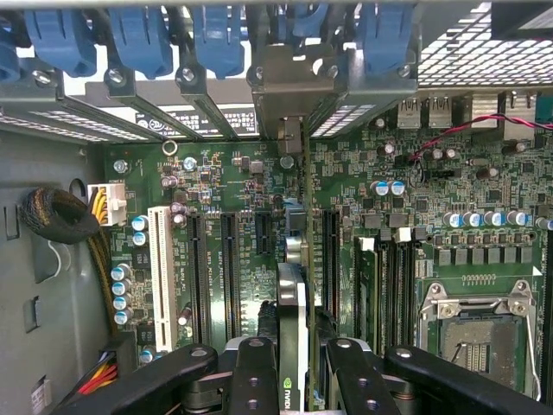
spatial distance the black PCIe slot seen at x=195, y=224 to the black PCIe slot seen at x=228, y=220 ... 0.8 in.
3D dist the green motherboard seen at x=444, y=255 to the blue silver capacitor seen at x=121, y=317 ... 8.0 in.
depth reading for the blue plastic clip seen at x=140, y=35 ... 3.2 in.
